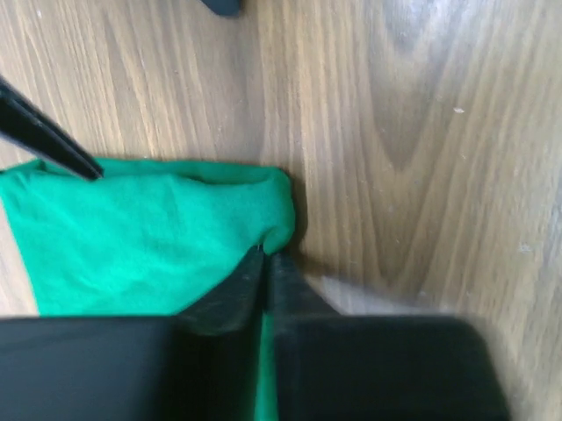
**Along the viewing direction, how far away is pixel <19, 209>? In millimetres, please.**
229 millimetres

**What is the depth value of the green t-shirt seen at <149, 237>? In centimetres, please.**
17.6 centimetres

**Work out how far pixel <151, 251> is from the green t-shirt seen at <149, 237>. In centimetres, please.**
0.8 centimetres

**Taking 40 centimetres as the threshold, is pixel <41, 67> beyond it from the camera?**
no

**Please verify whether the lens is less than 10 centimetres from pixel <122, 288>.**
no

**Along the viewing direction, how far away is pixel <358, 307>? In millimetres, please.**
140 millimetres

